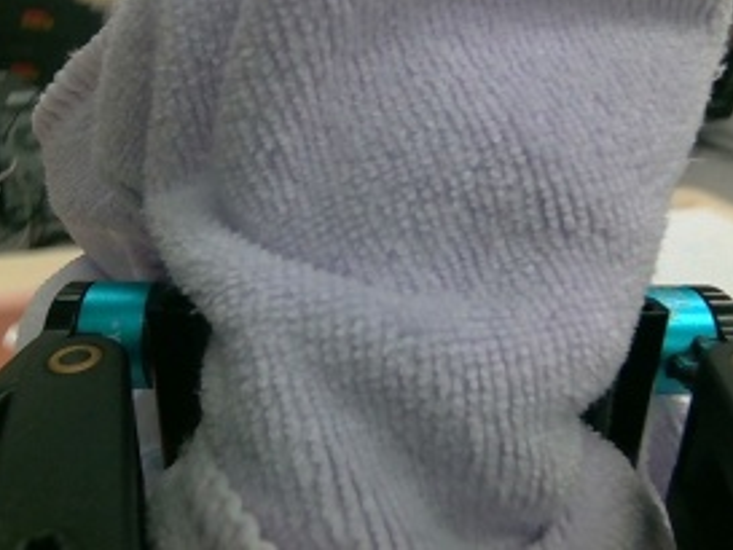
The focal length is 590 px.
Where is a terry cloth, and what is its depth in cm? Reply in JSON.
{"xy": [398, 215], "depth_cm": 6.4}
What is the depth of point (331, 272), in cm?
6.6
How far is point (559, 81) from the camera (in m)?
0.064
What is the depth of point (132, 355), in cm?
7.8
